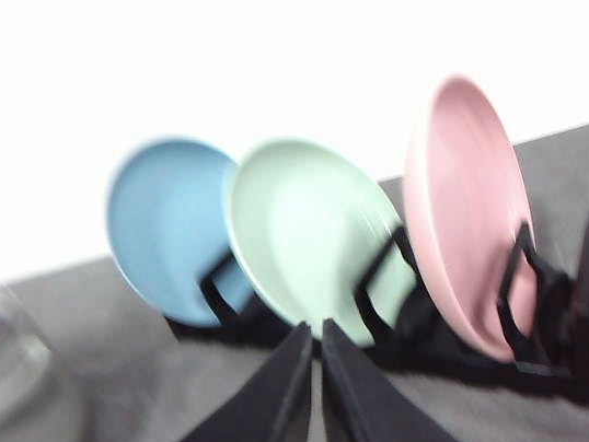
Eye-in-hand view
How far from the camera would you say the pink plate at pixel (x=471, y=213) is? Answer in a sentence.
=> That's 36.3 cm.
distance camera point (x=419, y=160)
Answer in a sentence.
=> The depth is 29.2 cm.
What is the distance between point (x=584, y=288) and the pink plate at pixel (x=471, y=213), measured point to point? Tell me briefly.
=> Close to 9.3 cm.
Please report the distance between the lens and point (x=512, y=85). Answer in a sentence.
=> Point (x=512, y=85) sits about 68.6 cm away.
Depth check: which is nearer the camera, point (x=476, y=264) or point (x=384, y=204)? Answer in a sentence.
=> It looks like point (x=476, y=264) is nearer.
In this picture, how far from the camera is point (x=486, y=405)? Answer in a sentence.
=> I'd say 33.8 cm.
